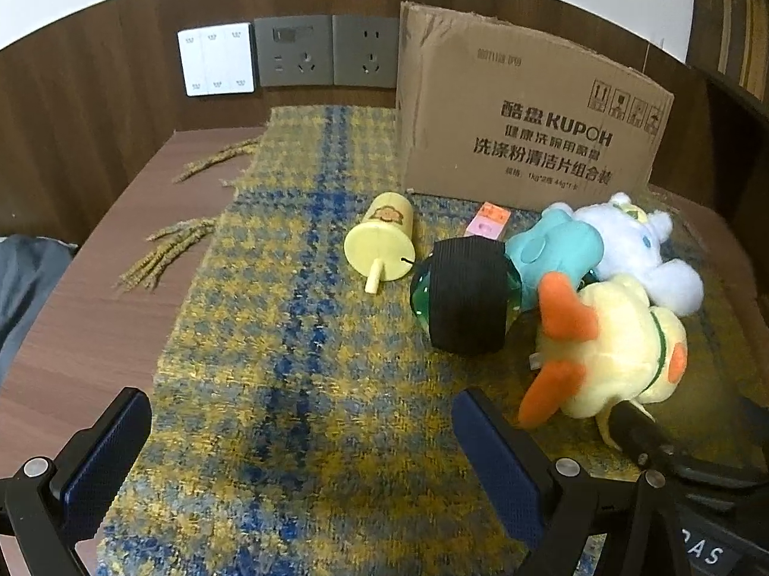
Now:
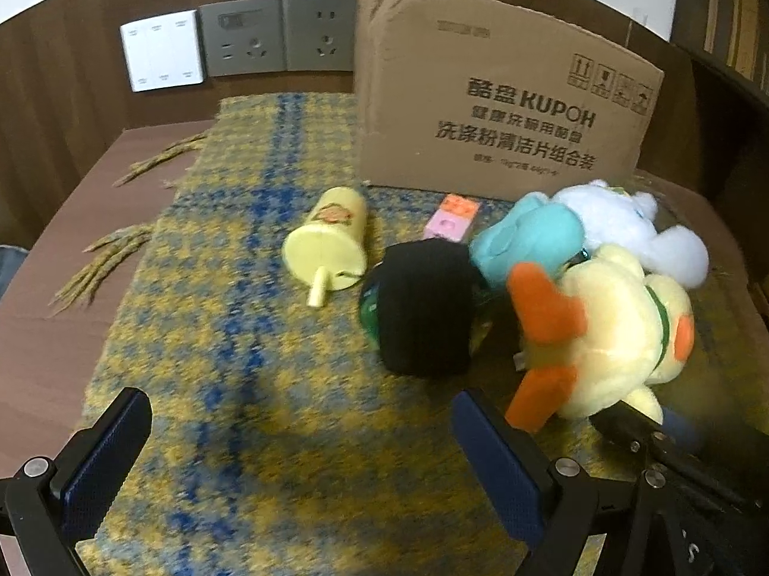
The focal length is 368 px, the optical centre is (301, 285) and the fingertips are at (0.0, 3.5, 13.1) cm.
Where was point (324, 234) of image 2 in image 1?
[381, 231]
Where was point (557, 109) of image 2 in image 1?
[578, 129]
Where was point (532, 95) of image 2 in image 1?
[557, 116]
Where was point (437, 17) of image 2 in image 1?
[477, 46]
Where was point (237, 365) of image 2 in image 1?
[303, 341]
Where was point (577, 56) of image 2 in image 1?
[596, 82]
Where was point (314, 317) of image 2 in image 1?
[369, 302]
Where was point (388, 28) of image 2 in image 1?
[435, 56]
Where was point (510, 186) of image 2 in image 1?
[536, 198]
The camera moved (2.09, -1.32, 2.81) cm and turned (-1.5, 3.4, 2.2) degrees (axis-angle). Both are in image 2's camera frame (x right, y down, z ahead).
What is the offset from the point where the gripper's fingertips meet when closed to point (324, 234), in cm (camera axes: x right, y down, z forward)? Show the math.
Match in image 1: (381, 231)
Lens distortion: too large to triangulate
Depth ≈ 17.6 cm
Right of the camera = (x - centre x) · depth / focal length = (324 - 301) · 17.6 / 368 = 1.1 cm
Down from the camera = (y - centre y) · depth / focal length = (234 - 285) · 17.6 / 368 = -2.4 cm
From the fingertips = (right, down, depth) - fingertips = (1.1, -2.4, 17.6) - (0.0, 3.5, 13.1) = (1.1, -5.9, 4.5) cm
If I closed now, would that point be between the fingertips? no
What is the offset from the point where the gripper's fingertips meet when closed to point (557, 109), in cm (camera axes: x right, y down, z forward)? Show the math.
Match in image 1: (578, 129)
Lens distortion: too large to triangulate
Depth ≈ 18.0 cm
Right of the camera ≈ 17.1 cm
Down from the camera ≈ -11.8 cm
From the fingertips = (right, down, depth) - fingertips = (17.1, -11.8, 18.0) - (0.0, 3.5, 13.1) = (17.1, -15.3, 4.9) cm
If I closed now, would that point be between the fingertips? no
